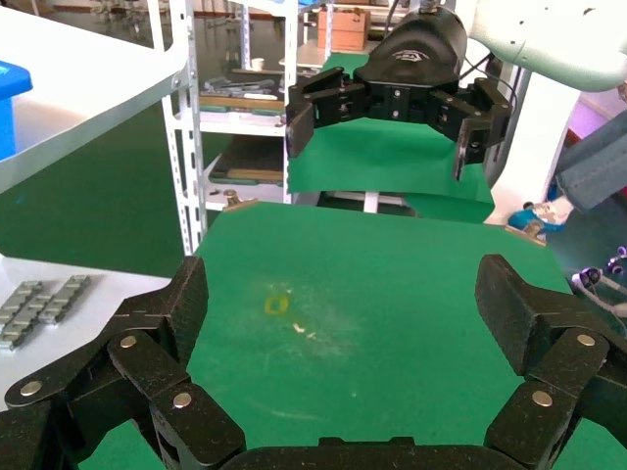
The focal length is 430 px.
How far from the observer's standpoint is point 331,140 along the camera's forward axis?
4.414ft

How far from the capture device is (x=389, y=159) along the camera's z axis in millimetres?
1361

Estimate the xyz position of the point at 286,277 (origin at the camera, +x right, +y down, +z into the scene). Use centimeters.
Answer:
(-4.1, 6.4, 64.2)

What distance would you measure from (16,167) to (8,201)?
95.95 inches

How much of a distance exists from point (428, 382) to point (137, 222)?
6.543 feet

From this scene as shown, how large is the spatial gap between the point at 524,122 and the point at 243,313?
5.385 feet

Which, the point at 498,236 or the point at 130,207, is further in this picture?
the point at 130,207

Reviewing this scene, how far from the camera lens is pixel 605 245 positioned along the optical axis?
7.954 ft

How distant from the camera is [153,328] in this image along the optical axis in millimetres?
114

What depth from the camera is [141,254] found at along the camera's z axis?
198.1 centimetres

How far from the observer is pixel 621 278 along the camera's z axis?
218.8cm

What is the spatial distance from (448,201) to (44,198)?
7.026 ft

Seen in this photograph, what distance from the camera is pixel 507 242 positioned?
756mm

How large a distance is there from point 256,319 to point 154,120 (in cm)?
320.5

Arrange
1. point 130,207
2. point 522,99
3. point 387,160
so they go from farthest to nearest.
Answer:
point 130,207
point 522,99
point 387,160

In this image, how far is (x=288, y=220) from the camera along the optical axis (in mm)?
768

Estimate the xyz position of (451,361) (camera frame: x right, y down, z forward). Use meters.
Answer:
(0.171, 0.158, 0.528)

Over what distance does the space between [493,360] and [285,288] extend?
29.1 centimetres

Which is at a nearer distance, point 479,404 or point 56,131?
point 56,131

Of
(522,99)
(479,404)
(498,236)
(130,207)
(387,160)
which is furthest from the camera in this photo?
(130,207)

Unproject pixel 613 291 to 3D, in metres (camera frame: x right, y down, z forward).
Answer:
(1.471, 0.277, 2.077)

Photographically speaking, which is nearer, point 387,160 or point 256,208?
point 256,208

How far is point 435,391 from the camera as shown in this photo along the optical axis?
49.0 cm
